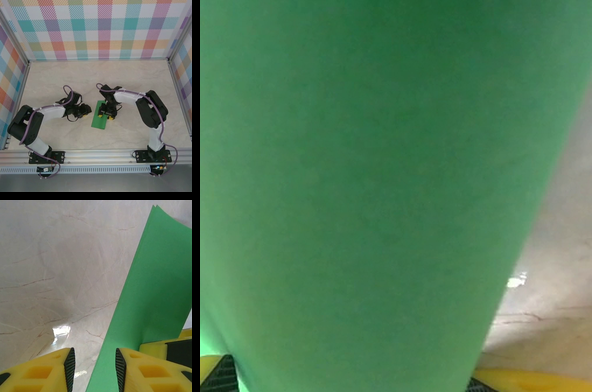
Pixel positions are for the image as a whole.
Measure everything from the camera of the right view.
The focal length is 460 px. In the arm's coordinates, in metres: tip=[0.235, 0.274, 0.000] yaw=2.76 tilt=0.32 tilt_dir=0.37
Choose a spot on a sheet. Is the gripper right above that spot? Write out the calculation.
Sheet: at (331, 133)
Going straight down, the gripper lands at: (355, 377)
Error right in the image ≈ 0.000 m
Error up in the image ≈ 0.059 m
Image right, in the arm's axes = (cos(yaw), sin(yaw)) = (cos(2.76), sin(2.76)) = (-0.928, 0.372)
Image up, in the arm's axes = (-sin(yaw), cos(yaw)) = (-0.372, -0.928)
Move = error right × image right + error up × image up = 0.000 × (-0.928, 0.372) + 0.059 × (-0.372, -0.928) = (-0.022, -0.055) m
Target = tip + move = (0.235, 0.274) + (-0.022, -0.055) = (0.213, 0.219) m
Length of the move = √((-0.022)² + (-0.055)²) = 0.059 m
Lined up (within 0.02 m)? 0.059 ≥ 0.02, so no
